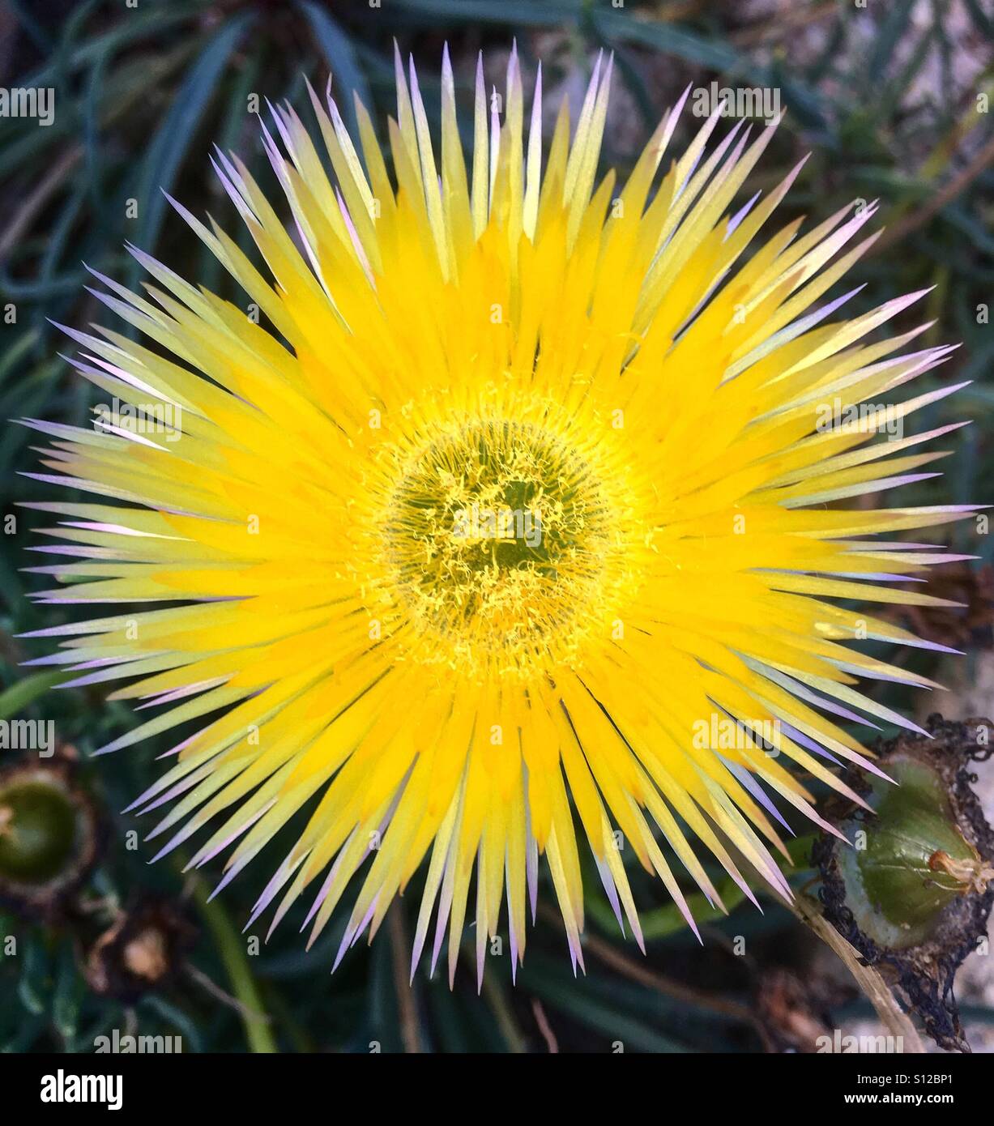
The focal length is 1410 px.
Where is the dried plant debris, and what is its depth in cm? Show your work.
Location: (140, 950)
Opposite edges: (94, 989), (182, 914)
Size in pixels = √((182 - 94)² + (989 - 914)²) = 116 px
Actual size ≈ 1.0 cm
Distance = focal length · actual size / size in pixels = 1410 · 1.0 / 116 = 12.2 cm
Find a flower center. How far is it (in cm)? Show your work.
Location: (497, 546)
Opposite edges: (496, 670), (497, 420)
Size in pixels = √((497 - 496)² + (670 - 420)²) = 250 px
Actual size ≈ 2.3 cm
Distance = focal length · actual size / size in pixels = 1410 · 2.3 / 250 = 13.0 cm
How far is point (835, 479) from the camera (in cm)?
10.9
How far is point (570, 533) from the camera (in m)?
0.130
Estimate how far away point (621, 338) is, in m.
0.112
